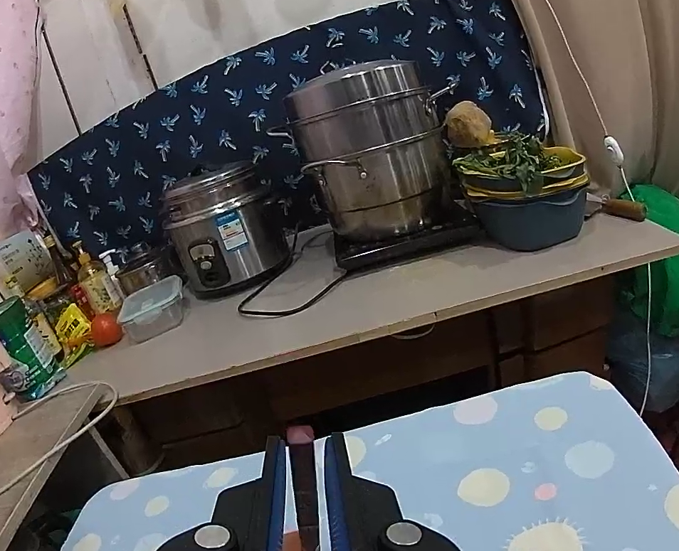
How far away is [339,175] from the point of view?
791 millimetres

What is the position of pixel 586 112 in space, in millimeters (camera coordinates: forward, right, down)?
(911, 606, -419)

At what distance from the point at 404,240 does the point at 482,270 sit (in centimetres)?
16.7

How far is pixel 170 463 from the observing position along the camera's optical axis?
2.801 ft

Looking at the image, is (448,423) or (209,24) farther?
(209,24)

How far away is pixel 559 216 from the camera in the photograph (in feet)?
2.225

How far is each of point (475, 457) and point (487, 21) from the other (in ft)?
3.400

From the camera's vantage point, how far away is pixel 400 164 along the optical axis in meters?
0.773

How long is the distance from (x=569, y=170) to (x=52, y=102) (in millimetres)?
1398

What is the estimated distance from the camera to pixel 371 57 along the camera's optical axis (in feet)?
3.385

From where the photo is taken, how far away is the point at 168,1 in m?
1.042

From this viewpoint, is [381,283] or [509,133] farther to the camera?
[509,133]

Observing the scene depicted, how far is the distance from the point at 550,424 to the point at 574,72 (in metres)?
0.887

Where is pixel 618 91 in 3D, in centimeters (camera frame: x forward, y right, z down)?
(89.4, 71.2, -49.7)

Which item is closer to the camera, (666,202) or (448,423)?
(448,423)

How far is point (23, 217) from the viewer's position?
3.540ft

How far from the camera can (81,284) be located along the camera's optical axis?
1.004 meters
